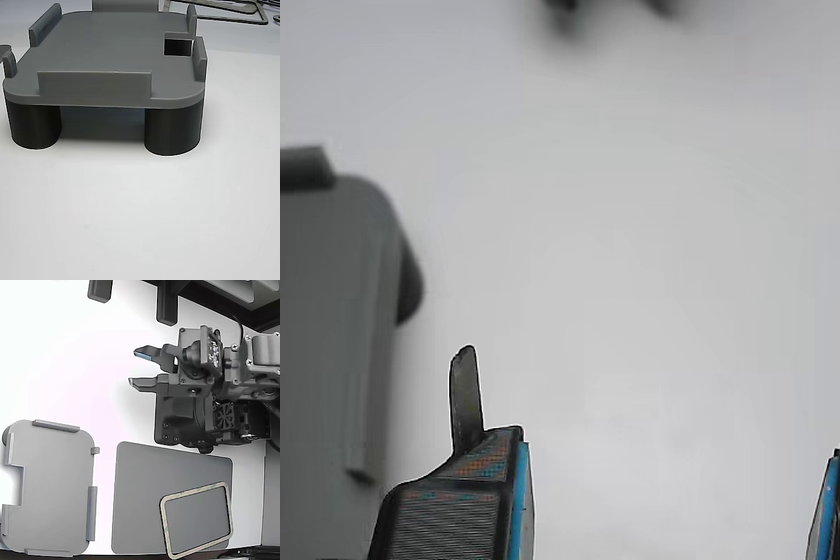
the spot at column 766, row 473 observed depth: 12.3 inches
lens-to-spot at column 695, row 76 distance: 15.9 inches
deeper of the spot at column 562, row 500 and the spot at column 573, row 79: The spot at column 573, row 79
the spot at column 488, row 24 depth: 16.9 inches
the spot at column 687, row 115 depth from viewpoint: 15.4 inches
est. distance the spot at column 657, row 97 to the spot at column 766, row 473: 7.7 inches
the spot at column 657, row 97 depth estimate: 15.7 inches
